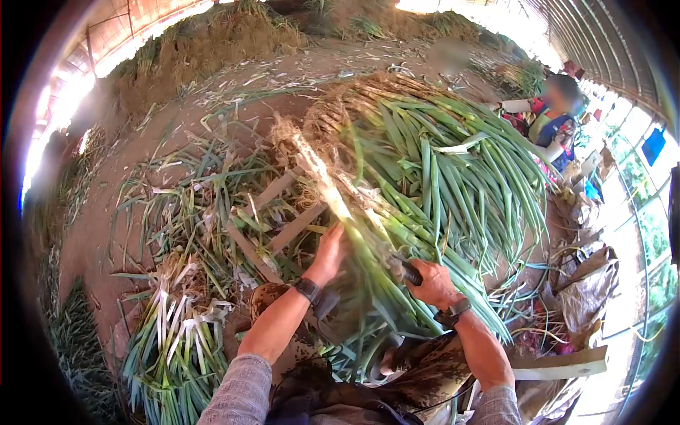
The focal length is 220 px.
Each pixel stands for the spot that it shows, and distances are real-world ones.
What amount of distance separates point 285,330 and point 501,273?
3.879ft

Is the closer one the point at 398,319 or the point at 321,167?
the point at 321,167

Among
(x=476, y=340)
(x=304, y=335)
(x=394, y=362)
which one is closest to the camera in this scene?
(x=476, y=340)

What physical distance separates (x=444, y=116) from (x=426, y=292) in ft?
1.918

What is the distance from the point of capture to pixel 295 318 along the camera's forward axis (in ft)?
1.286

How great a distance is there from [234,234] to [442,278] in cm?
65.2

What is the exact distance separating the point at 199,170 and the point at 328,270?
1157 millimetres

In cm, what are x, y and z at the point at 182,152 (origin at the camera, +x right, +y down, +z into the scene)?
(-125.2, -46.0, 115.6)

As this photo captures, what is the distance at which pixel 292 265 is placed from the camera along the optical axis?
930 millimetres

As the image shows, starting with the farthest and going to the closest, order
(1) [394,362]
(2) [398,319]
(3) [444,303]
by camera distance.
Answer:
(1) [394,362]
(2) [398,319]
(3) [444,303]

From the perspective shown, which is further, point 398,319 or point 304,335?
point 398,319

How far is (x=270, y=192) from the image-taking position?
745 mm

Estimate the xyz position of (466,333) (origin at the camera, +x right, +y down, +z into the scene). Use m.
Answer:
(0.226, 0.238, 0.353)

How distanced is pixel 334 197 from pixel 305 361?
0.410 m

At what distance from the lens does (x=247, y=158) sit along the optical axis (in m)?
1.203

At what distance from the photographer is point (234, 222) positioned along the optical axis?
0.674 m

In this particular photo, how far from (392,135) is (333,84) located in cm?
143.1

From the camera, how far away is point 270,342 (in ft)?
1.084

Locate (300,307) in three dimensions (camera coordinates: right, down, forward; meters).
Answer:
(-0.111, 0.185, 0.407)

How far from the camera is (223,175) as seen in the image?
1.051 m

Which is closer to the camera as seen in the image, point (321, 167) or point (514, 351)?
point (321, 167)

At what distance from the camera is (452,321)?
38.6 cm

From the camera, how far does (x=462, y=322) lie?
0.370 meters
